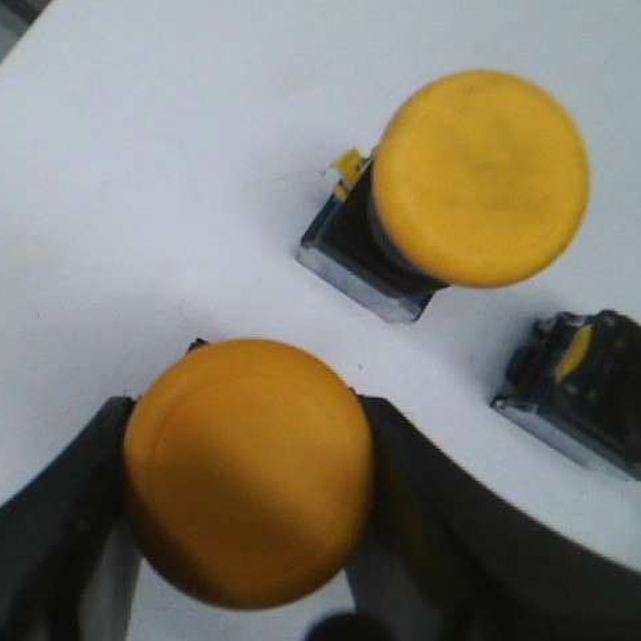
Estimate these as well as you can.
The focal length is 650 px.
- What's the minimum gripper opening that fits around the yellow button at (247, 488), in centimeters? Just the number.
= 3.8
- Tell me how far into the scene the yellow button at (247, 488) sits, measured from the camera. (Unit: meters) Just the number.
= 0.099
